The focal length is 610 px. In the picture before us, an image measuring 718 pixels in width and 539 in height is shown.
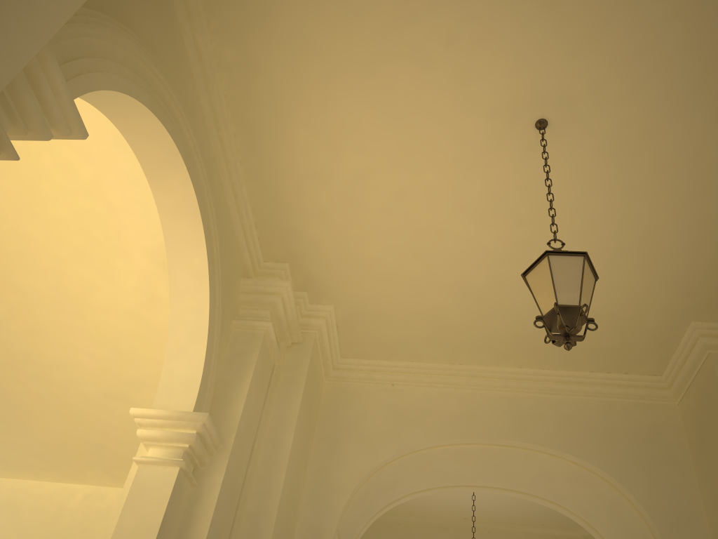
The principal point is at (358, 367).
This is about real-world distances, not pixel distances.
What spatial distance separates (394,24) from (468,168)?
1.44 m

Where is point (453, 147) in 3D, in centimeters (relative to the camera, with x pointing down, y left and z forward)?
(-199, -85, 555)

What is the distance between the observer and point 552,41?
476 centimetres

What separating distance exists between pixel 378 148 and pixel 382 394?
332 cm

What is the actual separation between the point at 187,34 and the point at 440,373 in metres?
4.79

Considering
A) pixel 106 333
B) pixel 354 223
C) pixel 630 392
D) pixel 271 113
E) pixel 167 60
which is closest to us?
pixel 167 60

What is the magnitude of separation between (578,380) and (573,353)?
1.44 feet

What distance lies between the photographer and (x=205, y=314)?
5510mm

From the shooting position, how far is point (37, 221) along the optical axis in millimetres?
6996

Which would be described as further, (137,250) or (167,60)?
(137,250)

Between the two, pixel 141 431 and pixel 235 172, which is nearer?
pixel 141 431

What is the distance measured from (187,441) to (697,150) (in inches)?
198

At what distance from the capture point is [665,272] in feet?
21.0

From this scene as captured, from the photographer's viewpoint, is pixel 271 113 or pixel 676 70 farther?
pixel 271 113

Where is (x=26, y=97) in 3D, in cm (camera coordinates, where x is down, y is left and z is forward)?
(-124, 152, 281)

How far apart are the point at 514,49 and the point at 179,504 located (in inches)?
179

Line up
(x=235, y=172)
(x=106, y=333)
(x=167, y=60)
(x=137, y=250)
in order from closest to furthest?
(x=167, y=60) < (x=235, y=172) < (x=137, y=250) < (x=106, y=333)

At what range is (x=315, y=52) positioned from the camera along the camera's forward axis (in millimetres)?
5039

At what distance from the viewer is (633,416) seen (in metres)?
7.56

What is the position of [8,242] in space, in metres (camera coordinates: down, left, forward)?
(-1.49, 4.18, 7.32)

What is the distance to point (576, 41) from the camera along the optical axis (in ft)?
15.5

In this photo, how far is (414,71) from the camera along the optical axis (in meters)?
5.06

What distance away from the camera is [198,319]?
5.52m
